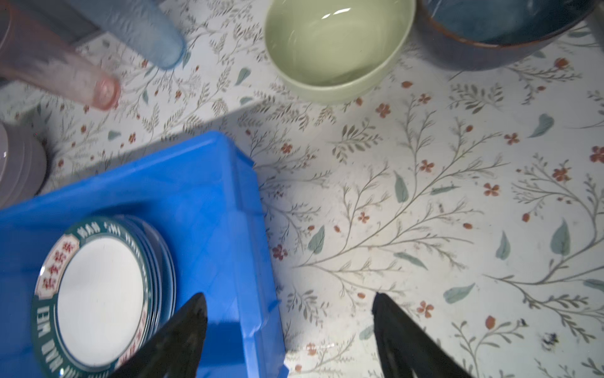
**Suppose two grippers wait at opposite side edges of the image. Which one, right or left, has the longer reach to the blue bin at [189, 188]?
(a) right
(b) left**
a

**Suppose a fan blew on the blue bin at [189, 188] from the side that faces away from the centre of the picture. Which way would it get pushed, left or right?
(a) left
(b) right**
b

